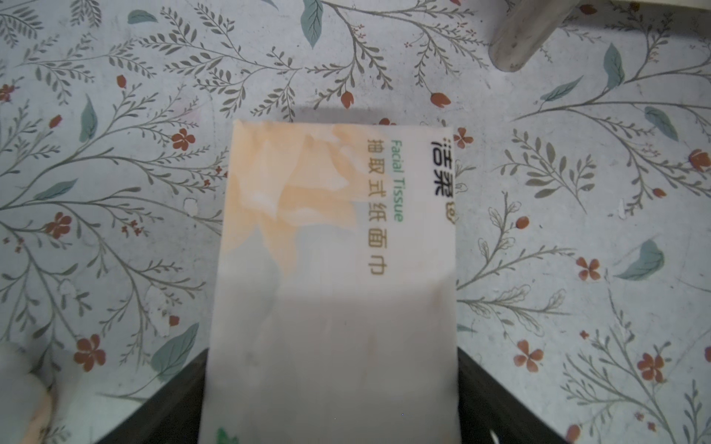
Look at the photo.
What's the range from the camera to the spot at pixel 146,182 (cm)? ~15.2 centimeters
Ranking the spot at pixel 102,109 and the spot at pixel 148,328 by distance from the camera, which comes out farther? the spot at pixel 102,109
What is the direct line distance between the spot at pixel 465,345 and the spot at pixel 584,47 (cm)? ~17.8 centimeters
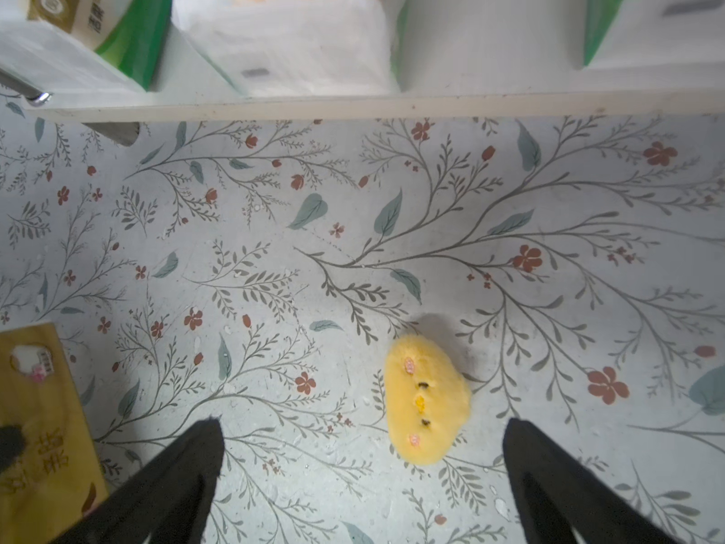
What's the range from the camera to the spot at pixel 147,113 (cm)? ~20.0 centimeters
Ranking the spot at pixel 442,47 and the spot at pixel 560,117 by distance from the camera, which comes out farther? the spot at pixel 560,117
What is the direct line distance between the spot at pixel 627,125 and the spot at pixel 504,321 (cm)? ~13.2 centimeters
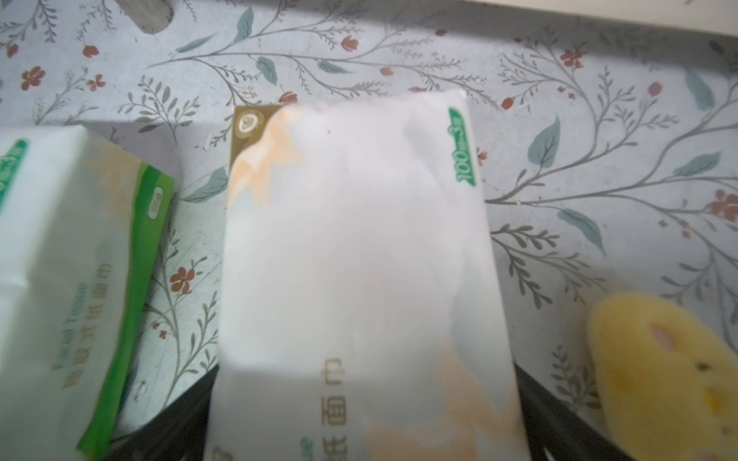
What's the range from the camera to the spot at pixel 85,378 (cm)? ~10.5 centimeters
Ranking the spot at pixel 652,218 and the spot at pixel 299,164 by distance from the camera, which comes out farther? the spot at pixel 652,218
What is the direct line distance between the spot at pixel 127,52 and the spot at pixel 587,116 (cm)? ~29.5 centimeters
